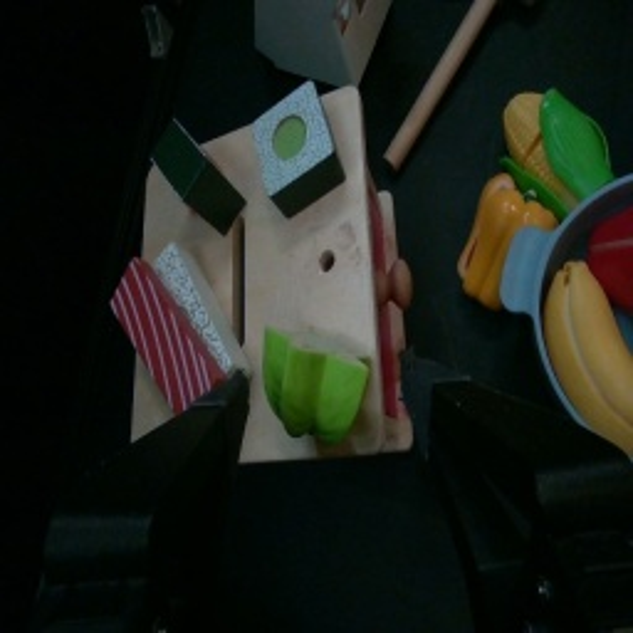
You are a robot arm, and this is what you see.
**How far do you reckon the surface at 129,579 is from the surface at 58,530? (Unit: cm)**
They're about 1.5 cm apart.

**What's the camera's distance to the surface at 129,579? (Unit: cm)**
Around 6.9 cm.

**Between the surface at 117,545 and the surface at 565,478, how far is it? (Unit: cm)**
Just about 8.3 cm.

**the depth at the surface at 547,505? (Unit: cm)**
Roughly 7.1 cm from the viewpoint.

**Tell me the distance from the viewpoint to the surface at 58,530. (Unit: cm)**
Somewhere near 6.9 cm.

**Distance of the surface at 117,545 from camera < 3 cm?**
No

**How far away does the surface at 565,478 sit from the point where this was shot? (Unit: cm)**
I'd say 7.2 cm.

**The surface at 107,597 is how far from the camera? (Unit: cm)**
The surface at 107,597 sits about 6.8 cm away.

